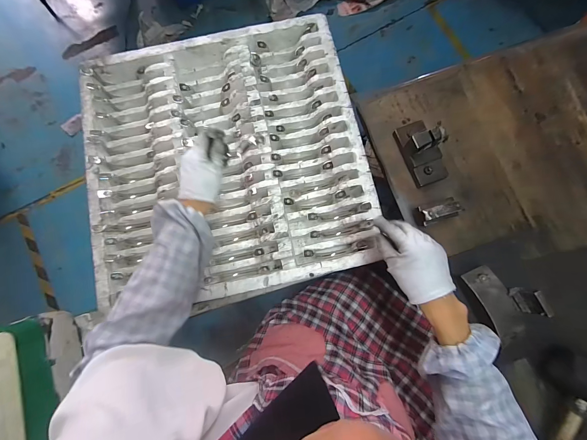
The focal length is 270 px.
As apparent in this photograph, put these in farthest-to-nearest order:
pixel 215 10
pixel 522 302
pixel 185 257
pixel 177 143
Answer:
1. pixel 215 10
2. pixel 177 143
3. pixel 522 302
4. pixel 185 257

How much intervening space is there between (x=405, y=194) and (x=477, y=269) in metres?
0.19

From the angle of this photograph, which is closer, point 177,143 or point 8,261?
point 177,143

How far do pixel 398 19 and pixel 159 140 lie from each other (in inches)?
59.38

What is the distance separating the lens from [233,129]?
1.879ft

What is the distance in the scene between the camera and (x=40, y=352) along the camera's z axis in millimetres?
451

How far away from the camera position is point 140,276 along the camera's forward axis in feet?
1.29

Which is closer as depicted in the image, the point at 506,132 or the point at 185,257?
the point at 185,257

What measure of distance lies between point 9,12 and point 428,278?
2393mm

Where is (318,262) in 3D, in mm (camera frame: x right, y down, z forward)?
(45, 78, 504)

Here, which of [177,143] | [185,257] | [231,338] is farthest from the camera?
[231,338]

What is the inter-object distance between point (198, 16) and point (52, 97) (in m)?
0.91

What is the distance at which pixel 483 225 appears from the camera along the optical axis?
0.55 m

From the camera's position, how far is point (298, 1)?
57.08 inches

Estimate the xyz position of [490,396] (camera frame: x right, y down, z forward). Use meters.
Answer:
(0.247, 0.222, 0.343)

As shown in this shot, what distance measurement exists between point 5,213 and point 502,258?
206.3cm

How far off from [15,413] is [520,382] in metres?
0.81

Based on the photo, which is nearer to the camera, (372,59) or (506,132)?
(506,132)

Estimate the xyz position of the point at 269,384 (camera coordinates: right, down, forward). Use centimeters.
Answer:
(-2.8, 19.7, 32.7)

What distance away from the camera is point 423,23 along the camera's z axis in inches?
58.48

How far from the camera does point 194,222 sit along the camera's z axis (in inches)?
16.24

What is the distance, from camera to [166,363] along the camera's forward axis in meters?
0.33

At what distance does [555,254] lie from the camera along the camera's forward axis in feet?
1.77
